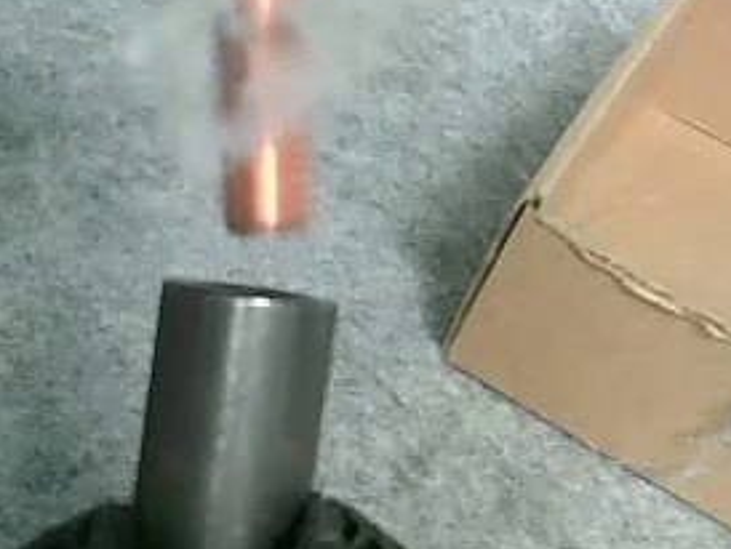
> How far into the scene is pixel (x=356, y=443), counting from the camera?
The image puts pixel (x=356, y=443) at a depth of 254 millimeters.
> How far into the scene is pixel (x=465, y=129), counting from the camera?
The image puts pixel (x=465, y=129) at a depth of 350 millimeters.
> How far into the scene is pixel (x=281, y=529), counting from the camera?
The image puts pixel (x=281, y=529) at a depth of 123 millimeters.
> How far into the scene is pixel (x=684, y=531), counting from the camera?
The image puts pixel (x=684, y=531) at a depth of 265 millimeters.
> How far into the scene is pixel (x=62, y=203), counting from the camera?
The image puts pixel (x=62, y=203) at a depth of 278 millimeters.
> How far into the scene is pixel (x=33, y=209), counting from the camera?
The image puts pixel (x=33, y=209) at a depth of 274 millimeters.
